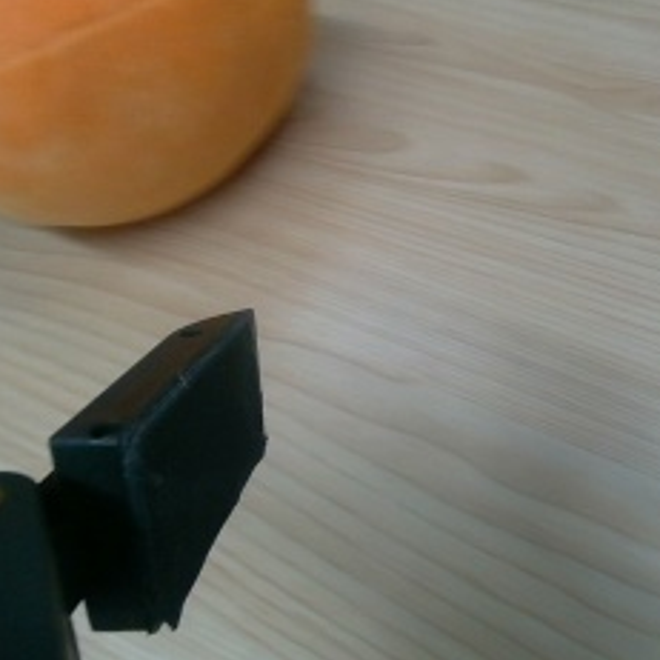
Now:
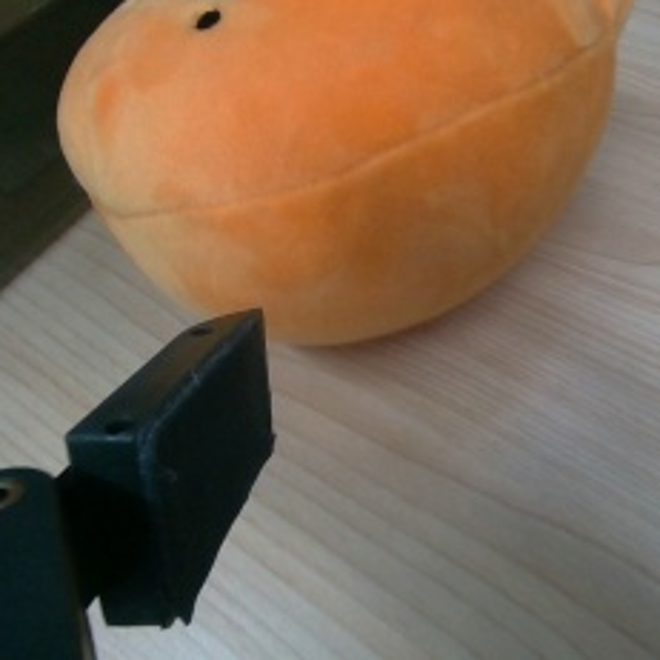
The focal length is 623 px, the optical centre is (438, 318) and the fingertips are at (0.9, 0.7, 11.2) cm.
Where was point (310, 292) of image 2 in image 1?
[42, 152]
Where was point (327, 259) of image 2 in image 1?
[45, 120]
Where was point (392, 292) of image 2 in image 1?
[118, 155]
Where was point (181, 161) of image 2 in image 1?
out of view
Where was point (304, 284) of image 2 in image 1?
[34, 144]
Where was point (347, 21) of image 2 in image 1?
out of view
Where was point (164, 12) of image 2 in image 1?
out of view
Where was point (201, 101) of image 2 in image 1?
out of view
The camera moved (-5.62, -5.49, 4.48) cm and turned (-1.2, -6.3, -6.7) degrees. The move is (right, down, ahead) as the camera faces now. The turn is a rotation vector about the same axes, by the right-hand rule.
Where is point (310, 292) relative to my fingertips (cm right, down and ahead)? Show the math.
Same point in image 1: (42, 152)
Lens distortion: small
Corrected for the turn = (42, 152) rotated by (1.2, 6.3, 6.7) degrees = (151, 109)
Shift in y = 109 - 292 = -183 px
Pixels from centre = 109 - 318 = -209 px
Depth = (focal length * move down - pixels from centre * move ahead) / shift = (623 * (-5.49) - (-209) * 4.48) / (-183) = (-3420.27 - (-936.32)) / (-183) = -2483.95 / (-183) = 13.6 cm
Right of the camera = (x - centre x) * depth / focal length = (310 - 438) * 13.6 / 623 = -2.8 cm
Down from the camera = (y - centre y) * depth / focal length = (292 - 318) * 13.6 / 623 = -0.6 cm
From the fingertips = (right, down, depth) - fingertips = (-2.8, -0.6, 13.6) - (0.9, 0.7, 11.2) = (-3.7, -1.3, 2.4) cm
Between the fingers? no
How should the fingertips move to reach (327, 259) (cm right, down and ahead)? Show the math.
Same point in image 1: (45, 120)
Lens distortion: small
Corrected for the turn = (45, 120) rotated by (1.2, 6.3, 6.7) degrees = (157, 79)
Shift in y = 79 - 259 = -180 px
Pixels from centre = 79 - 318 = -239 px
Depth = (focal length * move down - pixels from centre * move ahead) / shift = (623 * (-5.49) - (-239) * 4.48) / (-180) = (-3420.27 - (-1070.72)) / (-180) = -2349.55 / (-180) = 13.1 cm
Right of the camera = (x - centre x) * depth / focal length = (327 - 438) * 13.1 / 623 = -2.3 cm
Down from the camera = (y - centre y) * depth / focal length = (259 - 318) * 13.1 / 623 = -1.2 cm
From the fingertips = (right, down, depth) - fingertips = (-2.3, -1.2, 13.1) - (0.9, 0.7, 11.2) = (-3.2, -1.9, 1.9) cm
Between the fingers? no
